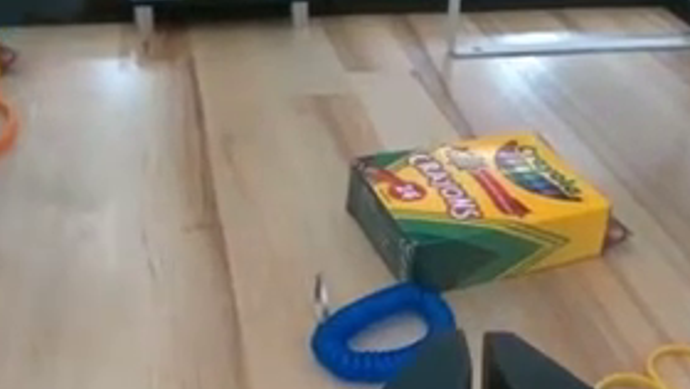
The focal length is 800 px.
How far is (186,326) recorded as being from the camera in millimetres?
311

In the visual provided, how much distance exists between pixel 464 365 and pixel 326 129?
36.5 centimetres

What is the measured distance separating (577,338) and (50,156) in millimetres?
274

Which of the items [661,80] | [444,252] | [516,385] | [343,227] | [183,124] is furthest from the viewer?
[661,80]

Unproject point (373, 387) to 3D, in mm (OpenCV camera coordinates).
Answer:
(11, 69, 285)

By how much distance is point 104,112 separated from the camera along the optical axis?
1.502 feet

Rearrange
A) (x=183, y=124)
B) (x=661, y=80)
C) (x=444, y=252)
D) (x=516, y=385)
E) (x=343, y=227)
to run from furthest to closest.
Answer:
(x=661, y=80)
(x=183, y=124)
(x=343, y=227)
(x=444, y=252)
(x=516, y=385)

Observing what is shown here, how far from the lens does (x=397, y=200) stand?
0.339 meters

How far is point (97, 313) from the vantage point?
1.035 feet

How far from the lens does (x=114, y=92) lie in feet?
1.572

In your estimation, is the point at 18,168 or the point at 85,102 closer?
the point at 18,168

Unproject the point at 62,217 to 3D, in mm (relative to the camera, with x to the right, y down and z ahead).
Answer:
(-126, 11, 370)

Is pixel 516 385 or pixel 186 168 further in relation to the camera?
pixel 186 168

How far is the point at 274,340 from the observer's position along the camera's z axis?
30.5 cm

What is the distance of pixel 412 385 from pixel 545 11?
593 millimetres

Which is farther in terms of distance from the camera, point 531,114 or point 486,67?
point 486,67

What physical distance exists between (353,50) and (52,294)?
0.290 meters

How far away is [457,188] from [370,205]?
0.126ft

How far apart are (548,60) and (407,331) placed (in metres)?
0.303

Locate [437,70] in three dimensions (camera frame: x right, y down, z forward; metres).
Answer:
(0.062, -0.082, 0.527)

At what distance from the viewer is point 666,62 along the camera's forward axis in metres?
0.558

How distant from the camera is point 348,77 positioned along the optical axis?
1.674 ft

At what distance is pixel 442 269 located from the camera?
1.072ft
